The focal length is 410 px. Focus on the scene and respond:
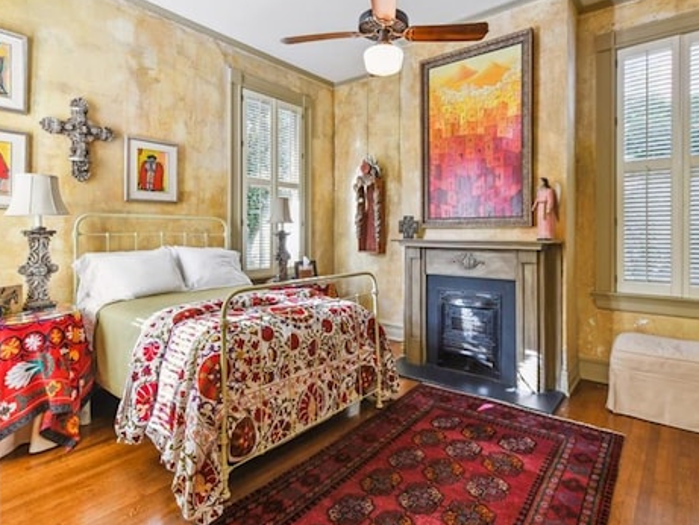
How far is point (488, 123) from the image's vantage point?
11.6 ft

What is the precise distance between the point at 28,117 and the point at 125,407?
216 cm

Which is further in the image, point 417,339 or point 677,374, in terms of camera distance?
point 417,339

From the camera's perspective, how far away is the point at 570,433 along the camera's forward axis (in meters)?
2.52

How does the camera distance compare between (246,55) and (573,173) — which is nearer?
(573,173)

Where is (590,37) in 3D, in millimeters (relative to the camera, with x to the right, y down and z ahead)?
(2068, -1922, 3354)

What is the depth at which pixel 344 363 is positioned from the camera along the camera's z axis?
2.63 meters

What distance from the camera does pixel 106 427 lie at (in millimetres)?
2749

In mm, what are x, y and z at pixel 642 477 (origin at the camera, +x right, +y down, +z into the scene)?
(1541, 1124, 2074)

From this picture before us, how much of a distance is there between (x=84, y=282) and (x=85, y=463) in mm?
1262

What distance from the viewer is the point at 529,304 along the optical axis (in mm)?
3180

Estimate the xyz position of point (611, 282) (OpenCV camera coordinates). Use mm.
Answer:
(2199, 170, 3294)

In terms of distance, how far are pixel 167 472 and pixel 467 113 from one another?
3.52 meters

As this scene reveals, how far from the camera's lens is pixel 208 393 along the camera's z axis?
188cm

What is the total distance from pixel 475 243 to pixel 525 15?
193cm

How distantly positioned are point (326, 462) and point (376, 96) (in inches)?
163

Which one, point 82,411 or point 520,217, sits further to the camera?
point 520,217

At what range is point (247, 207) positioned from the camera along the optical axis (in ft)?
14.4

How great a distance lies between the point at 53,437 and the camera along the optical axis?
246cm

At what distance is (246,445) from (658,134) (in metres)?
3.64

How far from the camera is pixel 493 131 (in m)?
3.50

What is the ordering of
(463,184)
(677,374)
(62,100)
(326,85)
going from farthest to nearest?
1. (326,85)
2. (463,184)
3. (62,100)
4. (677,374)

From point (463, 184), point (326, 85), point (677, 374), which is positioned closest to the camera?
point (677, 374)
